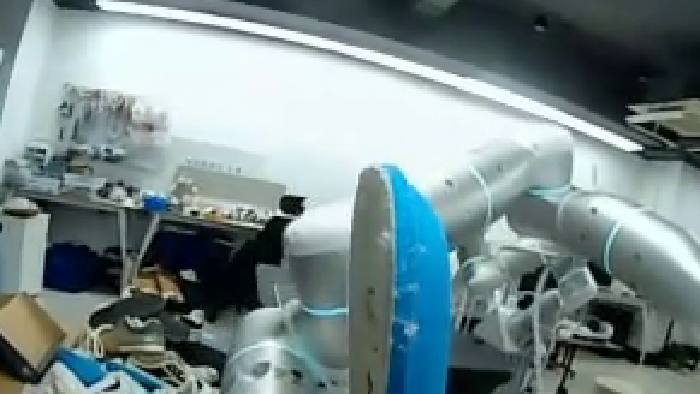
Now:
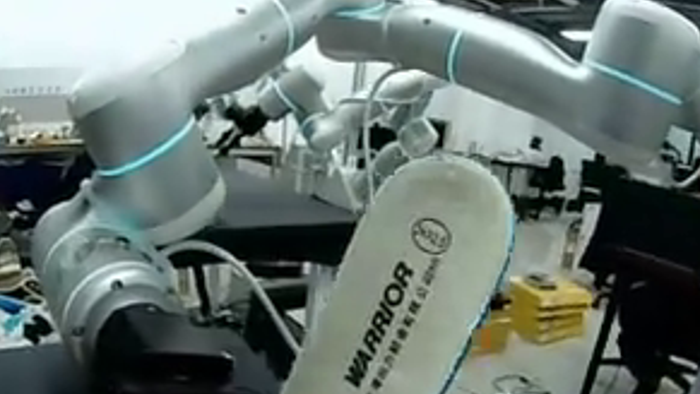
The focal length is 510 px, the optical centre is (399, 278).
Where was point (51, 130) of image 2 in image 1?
[226, 209]
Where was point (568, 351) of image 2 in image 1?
out of view
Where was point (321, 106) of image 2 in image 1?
[483, 250]
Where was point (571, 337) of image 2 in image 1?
out of view
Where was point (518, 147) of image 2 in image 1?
hidden
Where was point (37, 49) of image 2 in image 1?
[220, 129]
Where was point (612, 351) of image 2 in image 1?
out of view
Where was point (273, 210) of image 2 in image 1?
hidden
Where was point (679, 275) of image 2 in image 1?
out of view
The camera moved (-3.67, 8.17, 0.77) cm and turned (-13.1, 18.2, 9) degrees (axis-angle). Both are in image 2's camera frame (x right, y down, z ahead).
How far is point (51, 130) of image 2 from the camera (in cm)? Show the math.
Same point in image 1: (226, 209)
Lens distortion: too large to triangulate
Estimated depth ≈ 333.3 cm
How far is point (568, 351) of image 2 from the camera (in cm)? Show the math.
Same point in image 1: out of view, so can't triangulate
Estimated depth ≈ 266.3 cm
